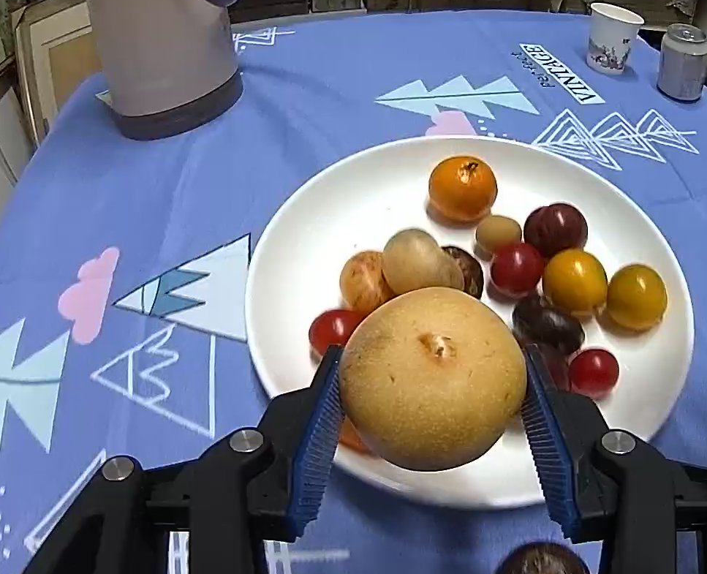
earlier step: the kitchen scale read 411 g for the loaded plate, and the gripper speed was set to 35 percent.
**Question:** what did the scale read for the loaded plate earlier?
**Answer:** the scale read 411 g.

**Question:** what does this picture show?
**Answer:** a black gripper is holding a round yellowish-brown fruit over a white plate of small colourful fruits on a blue patterned tablecloth.

**Question:** Give me the direct distance from pixel column 391, row 327 to the paper cup at pixel column 612, row 36. Measure in centimetres. Tell me briefly.
**Answer:** My estimate is 54.7 centimetres.

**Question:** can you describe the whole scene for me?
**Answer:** a two-fingered gripper holds a round tan fruit above a white plate with small red, orange, yellow and dark fruits on it. the table is covered with a blue cloth printed with trees, mountains and pink clouds. a paper cup, a silver can and a large pale container stand toward the back.

**Question:** How much distance lies between the cloth at pixel column 139, row 198 and the white plate at pixel column 301, row 256, point to point (centimetres)? Tell me briefly.
**Answer:** approx 19.0 centimetres

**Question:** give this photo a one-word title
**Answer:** fruit

**Question:** How much more remote from the camera is the cloth at pixel column 139, row 198 than the white plate at pixel column 301, row 256 (centimetres)? Tell me briefly.
**Answer:** Estimated 8.4 centimetres.

